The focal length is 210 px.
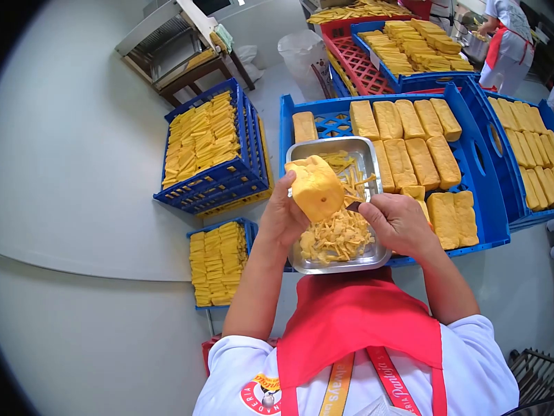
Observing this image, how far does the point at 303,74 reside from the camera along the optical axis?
125.3cm

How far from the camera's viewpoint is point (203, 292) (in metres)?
1.278

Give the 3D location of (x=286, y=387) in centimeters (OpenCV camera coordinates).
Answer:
(0.5, 20.3, 17.7)

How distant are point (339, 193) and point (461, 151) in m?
0.495

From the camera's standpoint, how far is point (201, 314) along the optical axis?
1299 millimetres

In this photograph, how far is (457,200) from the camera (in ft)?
1.214

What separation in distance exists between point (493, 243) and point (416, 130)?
0.362 metres

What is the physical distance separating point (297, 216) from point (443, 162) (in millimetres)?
398

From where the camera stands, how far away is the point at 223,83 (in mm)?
1294

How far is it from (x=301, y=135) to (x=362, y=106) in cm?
20.1

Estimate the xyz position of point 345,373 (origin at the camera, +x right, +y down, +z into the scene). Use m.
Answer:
(0.073, 0.190, 0.179)

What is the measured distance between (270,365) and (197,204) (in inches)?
52.99

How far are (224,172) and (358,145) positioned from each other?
82.9 centimetres

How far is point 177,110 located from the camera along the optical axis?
142.3 centimetres

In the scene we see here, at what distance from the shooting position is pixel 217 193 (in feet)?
4.523

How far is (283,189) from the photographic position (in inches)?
12.76

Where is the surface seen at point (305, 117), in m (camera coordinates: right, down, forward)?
(0.078, -0.257, 0.564)

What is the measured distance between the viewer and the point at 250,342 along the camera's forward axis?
0.981 feet
